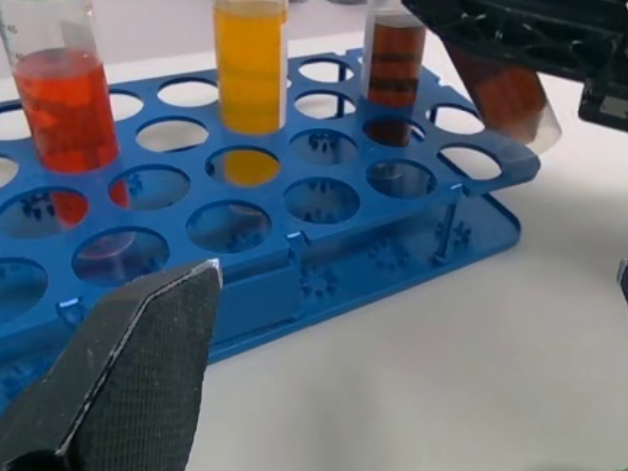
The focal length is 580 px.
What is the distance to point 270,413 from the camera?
0.190 meters

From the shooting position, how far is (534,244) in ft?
0.848

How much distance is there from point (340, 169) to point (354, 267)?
42 millimetres

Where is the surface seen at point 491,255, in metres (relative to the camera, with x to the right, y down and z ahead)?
(0.080, 0.009, 0.253)

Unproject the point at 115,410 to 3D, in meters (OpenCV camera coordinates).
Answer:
(-0.022, 0.019, 0.066)

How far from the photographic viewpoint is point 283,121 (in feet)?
0.813

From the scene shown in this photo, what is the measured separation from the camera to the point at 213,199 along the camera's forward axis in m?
0.205

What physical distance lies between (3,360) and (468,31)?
0.612ft

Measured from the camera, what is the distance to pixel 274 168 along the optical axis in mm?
231

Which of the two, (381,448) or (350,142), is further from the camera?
(350,142)

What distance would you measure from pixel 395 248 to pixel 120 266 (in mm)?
113

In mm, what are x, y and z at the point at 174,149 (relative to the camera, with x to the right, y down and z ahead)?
(-60, -38, 258)

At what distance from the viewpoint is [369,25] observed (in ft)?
0.826

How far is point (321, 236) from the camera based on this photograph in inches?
7.58

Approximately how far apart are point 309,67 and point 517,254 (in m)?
0.174

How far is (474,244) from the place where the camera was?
0.252 meters

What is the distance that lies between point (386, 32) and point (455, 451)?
0.171 meters

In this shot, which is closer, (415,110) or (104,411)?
(104,411)

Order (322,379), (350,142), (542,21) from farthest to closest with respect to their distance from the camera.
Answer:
(350,142)
(322,379)
(542,21)

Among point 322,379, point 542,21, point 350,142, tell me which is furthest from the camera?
point 350,142

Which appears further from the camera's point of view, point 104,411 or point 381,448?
point 381,448

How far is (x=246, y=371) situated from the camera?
0.204 meters
